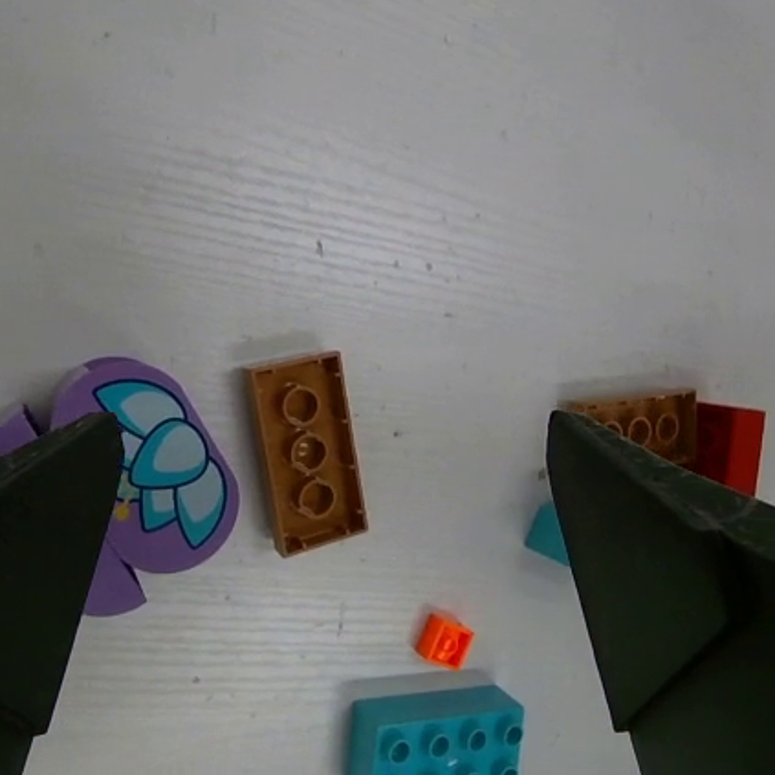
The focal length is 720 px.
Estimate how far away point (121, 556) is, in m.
0.20
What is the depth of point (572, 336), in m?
0.30
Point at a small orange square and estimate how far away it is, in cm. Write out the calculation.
Location: (447, 640)
Endpoints: (436, 664), (454, 620)
Span in the image = √((454 - 436)² + (664 - 620)²) = 48 px
Physical span ≈ 1.8 cm
Distance from the camera = focal length · physical span / span in the image = 720 · 1.8 / 48 = 27.0 cm
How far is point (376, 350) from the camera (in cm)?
25.9
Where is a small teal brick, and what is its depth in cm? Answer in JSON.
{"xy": [444, 733], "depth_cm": 25.2}
